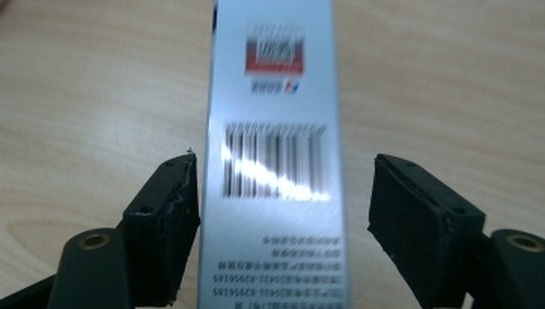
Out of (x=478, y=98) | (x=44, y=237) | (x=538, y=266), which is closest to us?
(x=538, y=266)

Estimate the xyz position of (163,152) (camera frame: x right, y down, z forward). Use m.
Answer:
(-0.057, -0.001, 0.169)

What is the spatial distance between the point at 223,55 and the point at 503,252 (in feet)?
0.26

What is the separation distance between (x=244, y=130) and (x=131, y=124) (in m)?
0.11

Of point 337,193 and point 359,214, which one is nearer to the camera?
point 337,193

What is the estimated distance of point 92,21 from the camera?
189 millimetres

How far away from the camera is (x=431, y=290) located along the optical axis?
0.234 ft

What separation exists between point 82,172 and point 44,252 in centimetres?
4.1

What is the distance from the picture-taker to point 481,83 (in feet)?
0.64

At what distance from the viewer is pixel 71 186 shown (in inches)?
6.32

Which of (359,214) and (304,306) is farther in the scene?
(359,214)

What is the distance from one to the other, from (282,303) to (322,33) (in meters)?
0.07

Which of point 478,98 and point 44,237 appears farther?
point 478,98

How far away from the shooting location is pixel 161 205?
0.07 meters

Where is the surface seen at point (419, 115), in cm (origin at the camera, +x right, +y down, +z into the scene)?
(8.1, -2.2, 18.6)

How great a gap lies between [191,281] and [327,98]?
0.364 feet

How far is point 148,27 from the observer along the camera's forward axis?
190mm

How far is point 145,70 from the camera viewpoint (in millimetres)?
182

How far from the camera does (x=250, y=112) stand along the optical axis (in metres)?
0.09

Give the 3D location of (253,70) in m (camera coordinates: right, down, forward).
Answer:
(-0.005, -0.023, 0.090)

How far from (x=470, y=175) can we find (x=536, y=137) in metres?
0.05

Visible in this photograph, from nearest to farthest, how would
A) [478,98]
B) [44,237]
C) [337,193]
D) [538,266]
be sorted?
[538,266]
[337,193]
[44,237]
[478,98]

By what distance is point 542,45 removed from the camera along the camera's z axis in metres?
0.20
